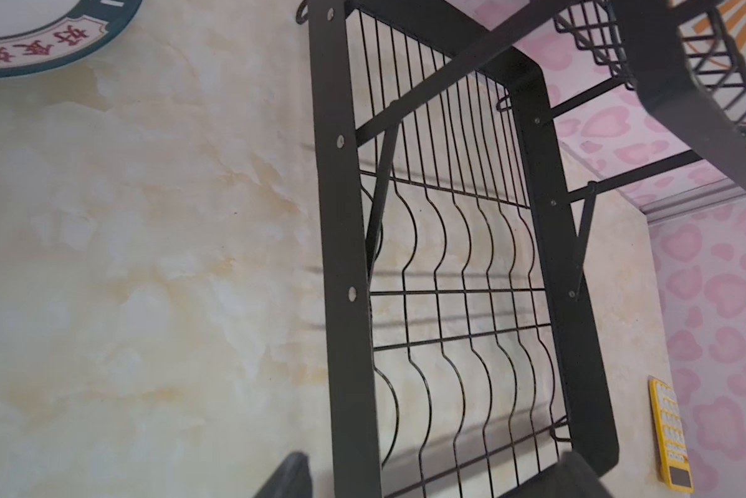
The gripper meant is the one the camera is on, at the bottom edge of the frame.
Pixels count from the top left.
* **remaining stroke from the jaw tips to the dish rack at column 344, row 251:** 172 millimetres
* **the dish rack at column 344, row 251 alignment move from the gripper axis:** left 51 millimetres and down 38 millimetres
